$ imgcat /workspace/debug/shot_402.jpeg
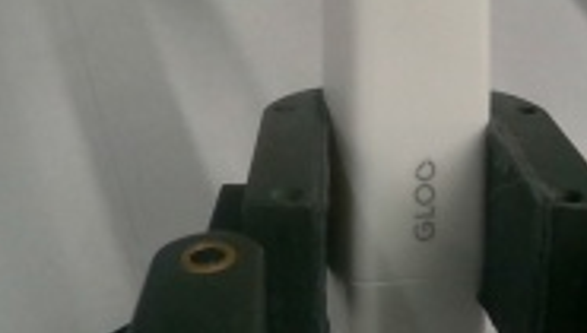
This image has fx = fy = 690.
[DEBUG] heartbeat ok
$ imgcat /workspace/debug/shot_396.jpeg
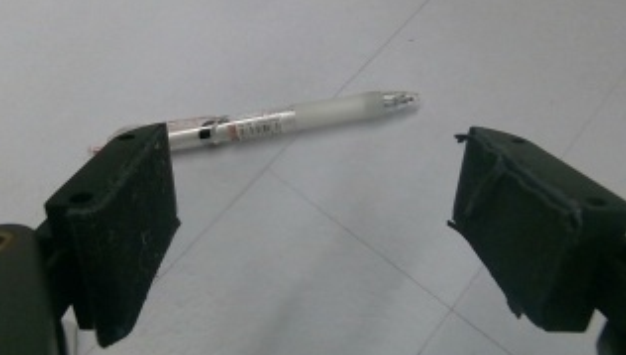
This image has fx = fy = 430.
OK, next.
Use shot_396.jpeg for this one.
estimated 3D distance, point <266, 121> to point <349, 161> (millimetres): 40
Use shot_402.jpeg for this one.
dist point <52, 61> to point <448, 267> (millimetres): 131
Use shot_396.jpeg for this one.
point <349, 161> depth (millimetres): 186
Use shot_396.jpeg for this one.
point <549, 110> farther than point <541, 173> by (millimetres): 100
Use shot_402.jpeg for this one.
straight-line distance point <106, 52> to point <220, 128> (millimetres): 37
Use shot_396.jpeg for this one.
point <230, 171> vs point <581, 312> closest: point <581, 312>
